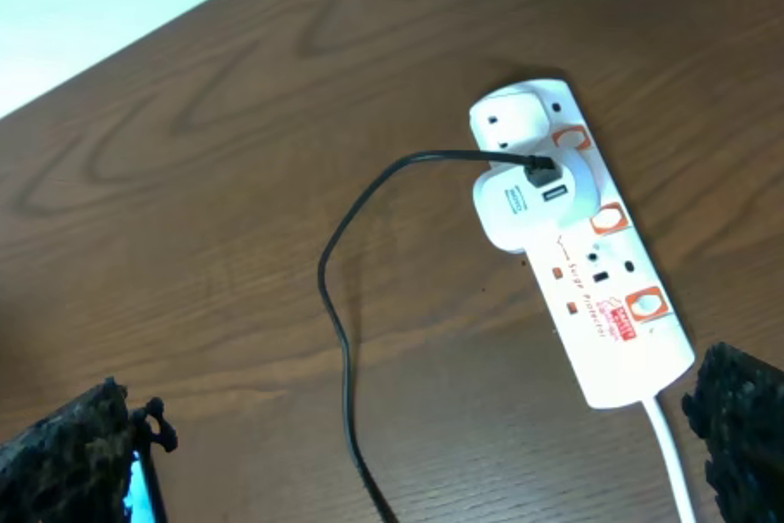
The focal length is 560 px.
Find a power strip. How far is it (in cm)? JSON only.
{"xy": [556, 218], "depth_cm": 32.1}
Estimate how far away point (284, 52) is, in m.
0.475
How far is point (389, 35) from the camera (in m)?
0.444
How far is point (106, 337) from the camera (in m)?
0.484
